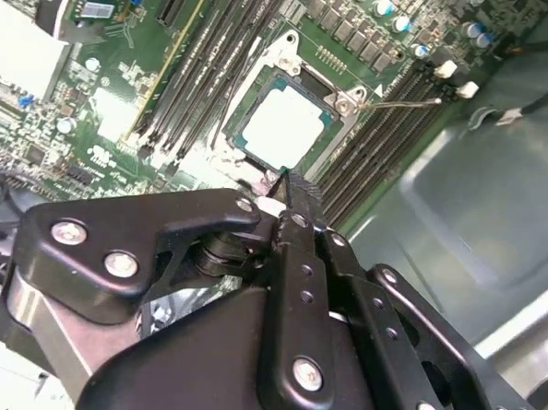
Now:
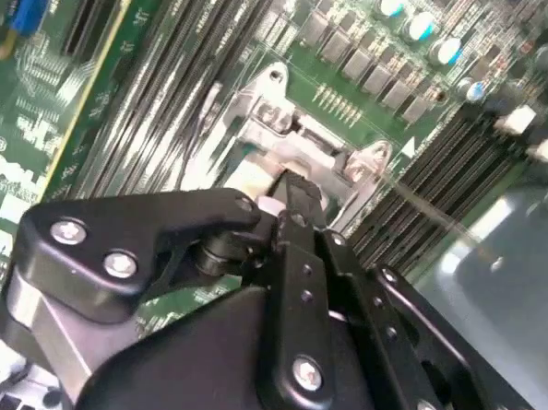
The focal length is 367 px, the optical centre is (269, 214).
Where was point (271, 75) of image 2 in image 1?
[288, 37]
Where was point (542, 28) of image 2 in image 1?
[465, 9]
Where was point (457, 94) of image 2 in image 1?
[411, 53]
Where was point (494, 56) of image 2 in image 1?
[434, 27]
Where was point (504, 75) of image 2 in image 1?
[441, 40]
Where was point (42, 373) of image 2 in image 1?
hidden
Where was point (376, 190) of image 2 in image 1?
[357, 120]
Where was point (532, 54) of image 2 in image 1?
[459, 27]
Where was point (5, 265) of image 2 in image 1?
[96, 172]
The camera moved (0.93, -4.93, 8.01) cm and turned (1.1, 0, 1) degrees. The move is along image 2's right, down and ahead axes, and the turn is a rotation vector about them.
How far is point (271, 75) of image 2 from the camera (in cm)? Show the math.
Match in image 1: (288, 37)
Lens distortion: small
Corrected for the turn = (288, 37) rotated by (-1.1, 0, -1) degrees = (285, 45)
Shift in y = 45 - 75 = -30 px
Pixels from centre = 45 - 214 = -169 px
Depth = (focal length × move down - pixels from centre × move ahead) / shift = (367 × (-4.93) - (-169) × 8.01) / (-30) = (-1809.31 - (-1353.69)) / (-30) = -455.62 / (-30) = 15.2 cm
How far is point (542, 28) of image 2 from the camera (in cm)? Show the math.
Match in image 1: (465, 9)
Lens distortion: small
Corrected for the turn = (465, 9) rotated by (-1.1, 0, -1) degrees = (459, 15)
Shift in x = 459 - 542 = -83 px
Pixels from centre = 459 - 269 = 190 px
Depth = (focal length × move right - pixels from centre × move ahead) / shift = (367 × 0.93 - 190 × 8.01) / (-83) = (341.31 - 1521.9) / (-83) = -1180.59 / (-83) = 14.2 cm
